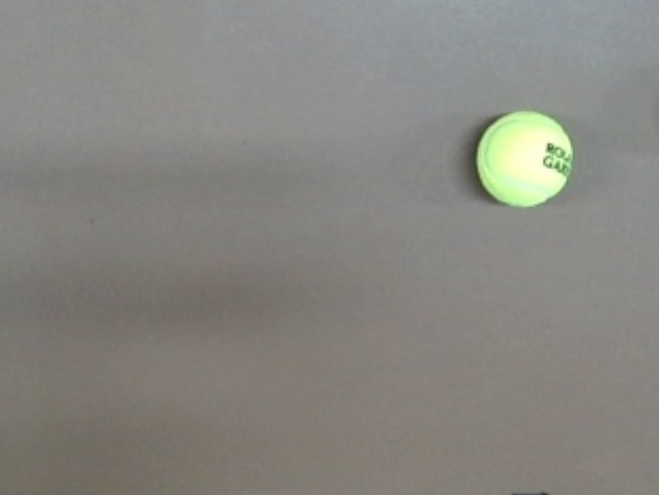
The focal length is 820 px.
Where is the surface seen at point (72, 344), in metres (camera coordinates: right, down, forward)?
(-0.212, 0.080, 0.674)

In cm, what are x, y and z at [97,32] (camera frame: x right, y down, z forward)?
(-17.6, -16.3, 61.0)

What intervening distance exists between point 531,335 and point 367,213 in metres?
0.167

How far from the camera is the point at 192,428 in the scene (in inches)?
27.15

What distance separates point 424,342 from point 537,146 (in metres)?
0.191

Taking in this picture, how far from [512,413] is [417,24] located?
1.064 ft

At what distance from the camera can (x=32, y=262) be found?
0.657 m

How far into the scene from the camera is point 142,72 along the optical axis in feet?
2.023

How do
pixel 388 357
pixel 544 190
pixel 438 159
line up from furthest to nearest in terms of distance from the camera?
pixel 388 357, pixel 438 159, pixel 544 190

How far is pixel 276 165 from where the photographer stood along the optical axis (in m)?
0.632

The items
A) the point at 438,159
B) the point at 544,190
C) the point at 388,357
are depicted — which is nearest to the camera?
the point at 544,190

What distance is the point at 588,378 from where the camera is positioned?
2.195ft

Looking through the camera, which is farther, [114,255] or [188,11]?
[114,255]

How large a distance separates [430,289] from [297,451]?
0.179 meters

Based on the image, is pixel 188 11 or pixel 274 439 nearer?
pixel 188 11

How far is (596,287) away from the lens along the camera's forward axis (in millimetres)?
650

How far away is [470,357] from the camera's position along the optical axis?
0.667 metres

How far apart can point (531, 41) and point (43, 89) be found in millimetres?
374

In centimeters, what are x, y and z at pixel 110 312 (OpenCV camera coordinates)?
(-17.9, 5.3, 66.6)

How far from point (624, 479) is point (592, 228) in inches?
8.64

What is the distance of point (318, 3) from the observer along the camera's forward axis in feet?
1.970

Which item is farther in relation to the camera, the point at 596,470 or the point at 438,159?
the point at 596,470

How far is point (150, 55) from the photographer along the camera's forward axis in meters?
0.613
